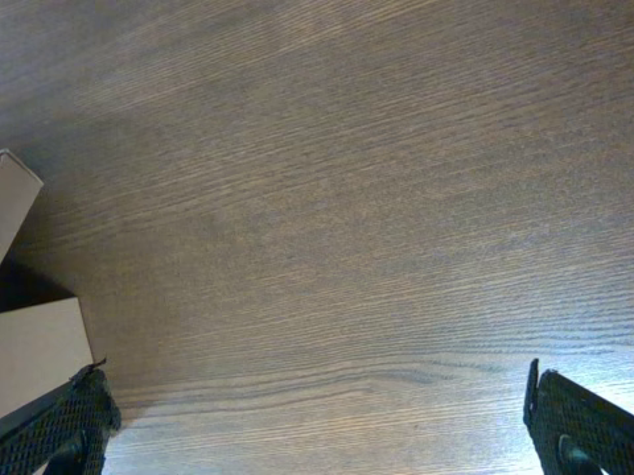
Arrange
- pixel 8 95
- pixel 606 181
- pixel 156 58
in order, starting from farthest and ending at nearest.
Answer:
pixel 8 95 → pixel 156 58 → pixel 606 181

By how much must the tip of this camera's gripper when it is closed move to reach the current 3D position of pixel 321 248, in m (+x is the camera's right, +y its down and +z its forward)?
(0.002, -0.026, 0.244)

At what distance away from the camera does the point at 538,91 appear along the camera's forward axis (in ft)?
0.984

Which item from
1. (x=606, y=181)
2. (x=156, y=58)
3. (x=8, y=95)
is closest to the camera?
(x=606, y=181)

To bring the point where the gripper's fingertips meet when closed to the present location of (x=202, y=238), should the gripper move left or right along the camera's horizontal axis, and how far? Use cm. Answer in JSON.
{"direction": "left", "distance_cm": 9.7}

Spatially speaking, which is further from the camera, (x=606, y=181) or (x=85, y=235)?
(x=85, y=235)

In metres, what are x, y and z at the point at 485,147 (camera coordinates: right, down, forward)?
(0.123, -0.066, 0.309)

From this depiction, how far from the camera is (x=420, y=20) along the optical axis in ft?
1.035

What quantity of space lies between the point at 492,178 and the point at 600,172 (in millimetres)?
72

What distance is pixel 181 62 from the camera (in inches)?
14.14

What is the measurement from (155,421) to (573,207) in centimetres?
38.0

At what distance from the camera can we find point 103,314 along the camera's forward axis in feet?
1.263

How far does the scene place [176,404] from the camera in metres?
0.372

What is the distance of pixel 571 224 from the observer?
0.298 m

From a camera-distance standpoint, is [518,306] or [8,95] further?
[8,95]

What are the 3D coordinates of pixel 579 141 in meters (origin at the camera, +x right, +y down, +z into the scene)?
(0.184, -0.067, 0.295)

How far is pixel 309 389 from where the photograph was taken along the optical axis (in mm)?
346

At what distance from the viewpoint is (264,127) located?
34.5cm

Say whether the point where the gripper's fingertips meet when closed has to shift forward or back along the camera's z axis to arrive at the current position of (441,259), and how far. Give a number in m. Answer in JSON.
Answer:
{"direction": "forward", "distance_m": 0.224}

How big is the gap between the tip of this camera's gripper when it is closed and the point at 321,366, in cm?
25.7

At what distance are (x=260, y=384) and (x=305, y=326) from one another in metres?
0.064

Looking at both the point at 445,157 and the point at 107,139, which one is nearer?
the point at 445,157

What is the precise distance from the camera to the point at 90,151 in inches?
15.03

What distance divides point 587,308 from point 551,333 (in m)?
0.030

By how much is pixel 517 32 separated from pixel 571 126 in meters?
0.077

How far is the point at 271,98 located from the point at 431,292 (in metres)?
0.197

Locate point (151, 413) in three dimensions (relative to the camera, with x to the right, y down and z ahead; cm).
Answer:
(-14.6, 15.6, 37.8)
